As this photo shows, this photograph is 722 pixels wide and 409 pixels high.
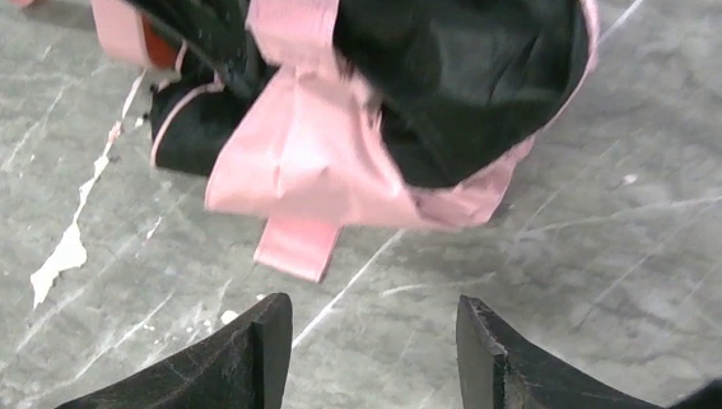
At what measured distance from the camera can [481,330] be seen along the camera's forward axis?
0.110m

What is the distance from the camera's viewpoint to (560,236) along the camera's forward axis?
215 millimetres

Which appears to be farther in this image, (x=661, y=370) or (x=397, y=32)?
(x=661, y=370)

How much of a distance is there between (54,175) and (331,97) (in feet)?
0.501

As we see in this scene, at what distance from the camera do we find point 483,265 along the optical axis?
21.8 cm

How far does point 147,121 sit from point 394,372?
153 millimetres

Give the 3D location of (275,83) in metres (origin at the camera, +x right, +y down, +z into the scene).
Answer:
(-0.027, -0.039, 0.184)

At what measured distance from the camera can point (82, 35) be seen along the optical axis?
26.5 cm

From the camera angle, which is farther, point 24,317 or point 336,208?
point 24,317

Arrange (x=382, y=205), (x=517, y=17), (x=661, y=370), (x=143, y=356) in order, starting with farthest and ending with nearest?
(x=143, y=356), (x=661, y=370), (x=382, y=205), (x=517, y=17)

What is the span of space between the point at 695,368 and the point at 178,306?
0.208m

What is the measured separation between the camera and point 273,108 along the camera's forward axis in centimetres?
18.4

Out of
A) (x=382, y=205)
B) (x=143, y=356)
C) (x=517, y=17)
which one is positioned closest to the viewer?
(x=517, y=17)

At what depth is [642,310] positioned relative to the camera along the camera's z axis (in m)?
0.205

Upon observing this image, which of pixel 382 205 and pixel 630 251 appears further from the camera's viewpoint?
pixel 630 251

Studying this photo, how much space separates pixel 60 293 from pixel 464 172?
19.5 cm

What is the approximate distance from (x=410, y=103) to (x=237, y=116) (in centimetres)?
9.6

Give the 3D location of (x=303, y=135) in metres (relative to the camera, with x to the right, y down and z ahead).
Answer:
(-0.018, -0.022, 0.179)

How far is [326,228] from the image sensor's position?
0.229 m

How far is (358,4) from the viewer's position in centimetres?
15.2

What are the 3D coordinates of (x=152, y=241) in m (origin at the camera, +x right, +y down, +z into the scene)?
(-0.089, 0.016, 0.242)

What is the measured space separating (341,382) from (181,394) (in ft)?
0.478

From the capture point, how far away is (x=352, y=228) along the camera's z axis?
0.229 m
